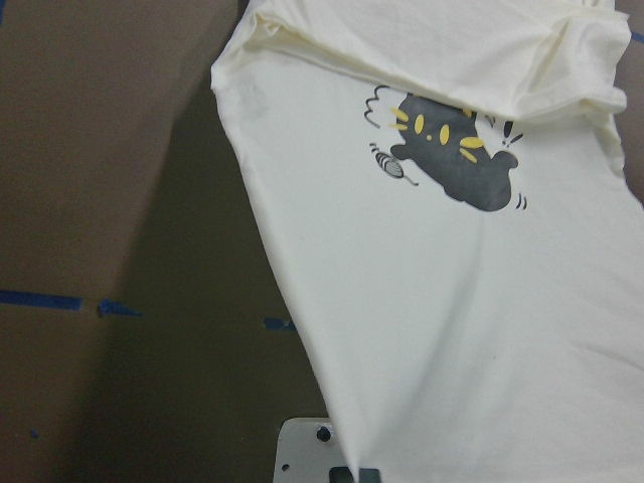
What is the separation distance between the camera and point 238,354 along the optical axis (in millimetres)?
400

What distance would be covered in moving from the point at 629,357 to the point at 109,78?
48.4cm

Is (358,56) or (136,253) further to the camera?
(358,56)

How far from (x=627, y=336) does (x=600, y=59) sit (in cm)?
26.6

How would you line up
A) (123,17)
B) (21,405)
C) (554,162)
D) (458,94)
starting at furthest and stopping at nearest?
(554,162), (458,94), (123,17), (21,405)

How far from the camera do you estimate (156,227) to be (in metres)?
0.384

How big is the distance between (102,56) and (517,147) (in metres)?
0.378

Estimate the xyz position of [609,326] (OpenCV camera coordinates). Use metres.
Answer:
(0.245, 0.071, 0.399)

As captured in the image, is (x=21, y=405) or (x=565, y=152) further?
(x=565, y=152)

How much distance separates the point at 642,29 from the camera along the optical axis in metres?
0.572

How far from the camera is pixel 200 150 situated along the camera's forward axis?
0.397 metres

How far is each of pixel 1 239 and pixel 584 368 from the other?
45.8 cm

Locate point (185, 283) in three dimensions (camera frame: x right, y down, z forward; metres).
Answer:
(-0.114, 0.033, 0.389)

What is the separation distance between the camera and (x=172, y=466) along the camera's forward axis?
382mm

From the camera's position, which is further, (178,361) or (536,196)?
(536,196)

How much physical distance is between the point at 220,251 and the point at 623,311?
0.356 metres

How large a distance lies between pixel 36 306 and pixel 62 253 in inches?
1.73

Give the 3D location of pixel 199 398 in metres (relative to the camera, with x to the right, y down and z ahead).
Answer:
(-0.102, 0.129, 0.389)

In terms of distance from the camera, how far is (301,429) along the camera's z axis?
36.9 centimetres

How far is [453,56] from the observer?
440 mm

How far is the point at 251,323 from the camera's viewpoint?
404 millimetres

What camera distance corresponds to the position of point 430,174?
396 mm

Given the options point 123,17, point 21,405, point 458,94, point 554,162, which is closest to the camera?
point 21,405
